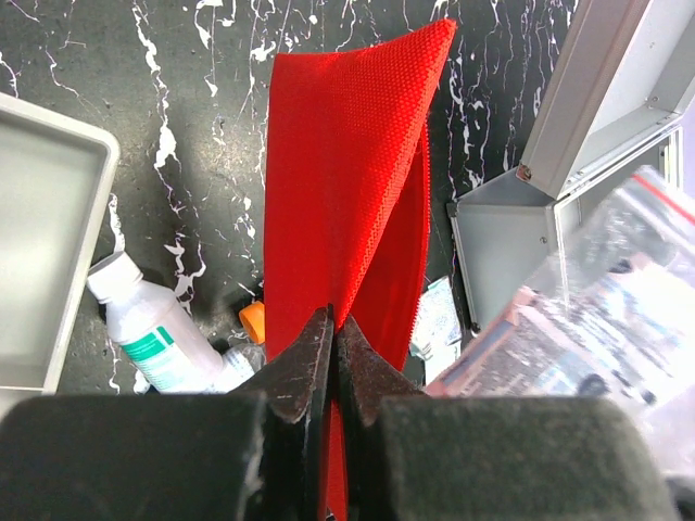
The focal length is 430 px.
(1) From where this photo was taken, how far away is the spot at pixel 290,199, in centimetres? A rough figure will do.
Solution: 16 centimetres
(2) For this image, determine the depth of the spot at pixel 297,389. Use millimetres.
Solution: 79 millimetres
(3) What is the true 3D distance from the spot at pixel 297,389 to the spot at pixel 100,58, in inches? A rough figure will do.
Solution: 11 inches
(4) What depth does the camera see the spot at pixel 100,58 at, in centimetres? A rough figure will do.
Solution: 25 centimetres
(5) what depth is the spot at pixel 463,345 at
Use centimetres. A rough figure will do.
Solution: 49 centimetres
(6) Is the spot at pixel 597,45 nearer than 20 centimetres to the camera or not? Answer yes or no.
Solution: no
